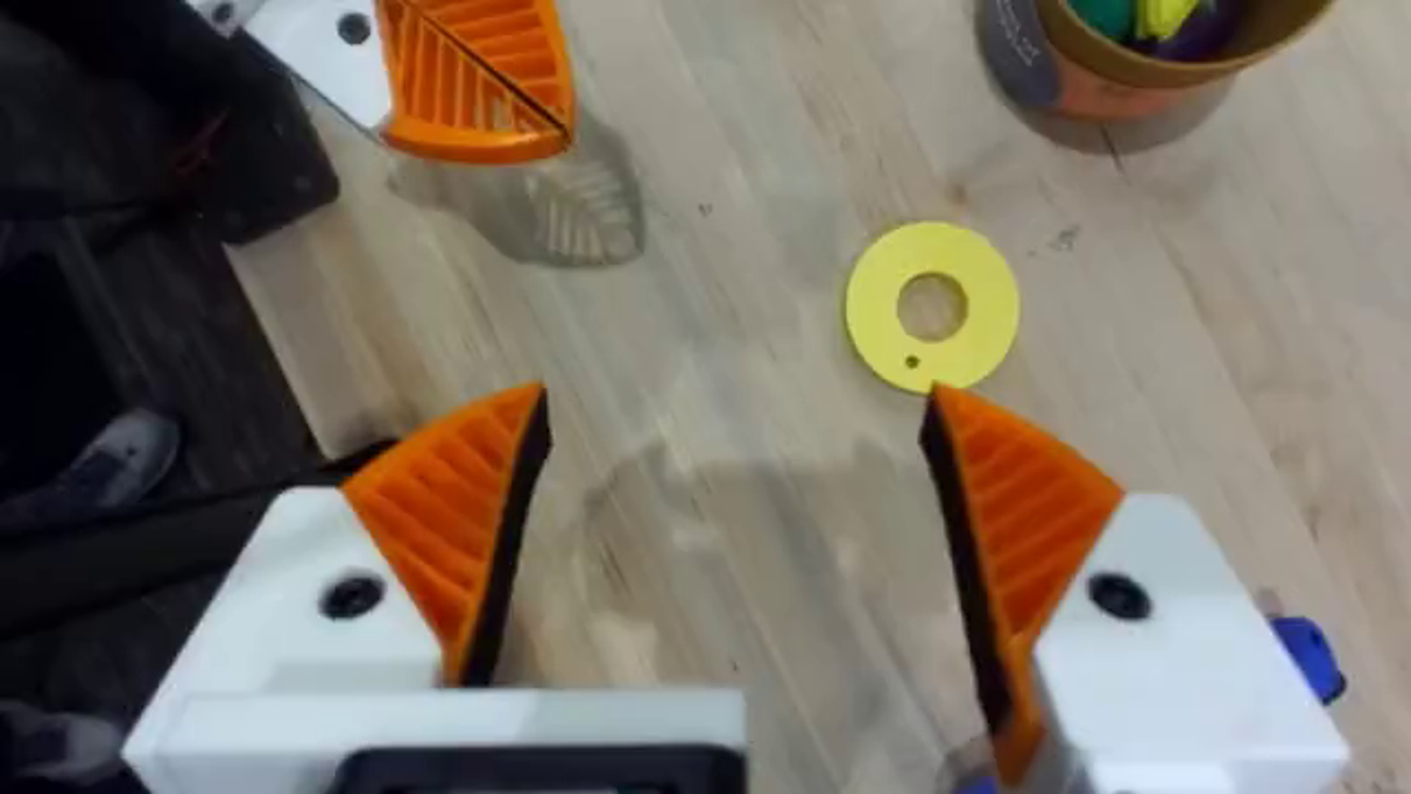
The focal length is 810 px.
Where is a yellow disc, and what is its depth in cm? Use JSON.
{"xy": [931, 305], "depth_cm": 42.8}
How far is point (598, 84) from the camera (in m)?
0.436
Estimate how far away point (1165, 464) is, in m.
0.426
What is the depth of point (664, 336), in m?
0.431
